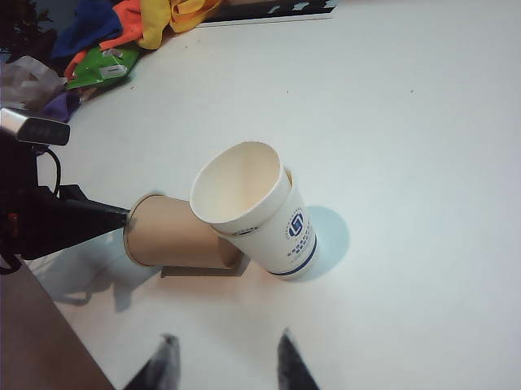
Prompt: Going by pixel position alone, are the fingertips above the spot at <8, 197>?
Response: no

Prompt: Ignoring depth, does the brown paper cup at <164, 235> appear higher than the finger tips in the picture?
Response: yes

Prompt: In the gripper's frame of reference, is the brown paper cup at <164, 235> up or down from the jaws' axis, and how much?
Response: down by 12.5 cm

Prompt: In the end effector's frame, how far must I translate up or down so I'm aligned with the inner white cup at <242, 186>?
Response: down by 6.8 cm

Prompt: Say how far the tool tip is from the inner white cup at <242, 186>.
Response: 20.6 cm

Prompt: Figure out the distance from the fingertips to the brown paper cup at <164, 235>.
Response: 25.3 cm

